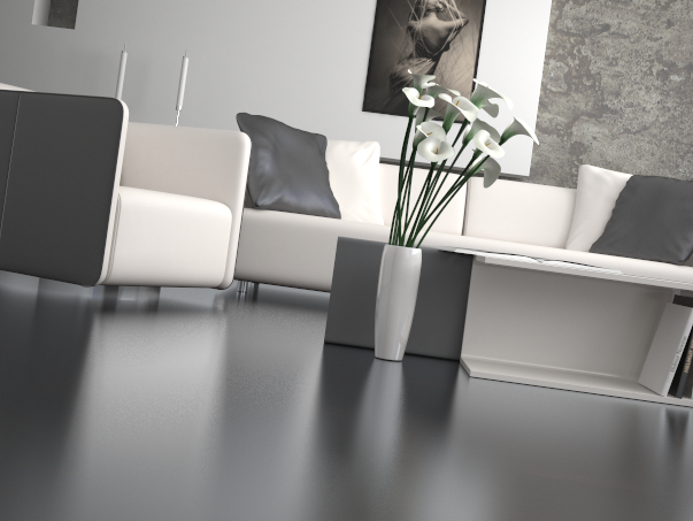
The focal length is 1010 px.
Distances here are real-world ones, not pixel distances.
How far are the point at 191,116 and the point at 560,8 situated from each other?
8.89 ft

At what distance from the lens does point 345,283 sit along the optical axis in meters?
2.97

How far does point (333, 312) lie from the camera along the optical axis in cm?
298

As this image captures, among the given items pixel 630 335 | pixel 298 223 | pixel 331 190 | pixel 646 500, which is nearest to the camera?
pixel 646 500

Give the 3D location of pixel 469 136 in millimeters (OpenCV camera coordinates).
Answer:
(337, -340, 2756)

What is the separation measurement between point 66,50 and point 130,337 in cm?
501

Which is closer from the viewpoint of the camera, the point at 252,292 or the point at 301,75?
the point at 252,292

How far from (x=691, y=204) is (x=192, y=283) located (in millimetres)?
2369

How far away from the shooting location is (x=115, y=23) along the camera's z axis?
7.00m

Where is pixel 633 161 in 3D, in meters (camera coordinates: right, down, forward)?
(2.02, -0.70, 7.08)

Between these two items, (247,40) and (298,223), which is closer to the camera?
(298,223)

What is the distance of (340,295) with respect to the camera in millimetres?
2975

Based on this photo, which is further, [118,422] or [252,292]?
[252,292]

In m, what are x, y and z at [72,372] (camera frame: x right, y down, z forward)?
(-0.52, 0.21, 1.92)

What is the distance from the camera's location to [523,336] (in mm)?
2927

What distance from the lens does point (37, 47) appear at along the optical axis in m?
7.04

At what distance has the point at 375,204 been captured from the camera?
497 centimetres

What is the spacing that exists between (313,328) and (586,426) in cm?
141

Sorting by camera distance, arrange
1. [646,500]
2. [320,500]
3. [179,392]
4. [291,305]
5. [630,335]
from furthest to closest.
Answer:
[291,305] → [630,335] → [179,392] → [646,500] → [320,500]

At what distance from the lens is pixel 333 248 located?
4.48 meters

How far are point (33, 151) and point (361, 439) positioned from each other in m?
2.12

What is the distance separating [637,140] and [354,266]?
15.3 feet

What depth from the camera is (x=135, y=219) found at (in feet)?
10.9
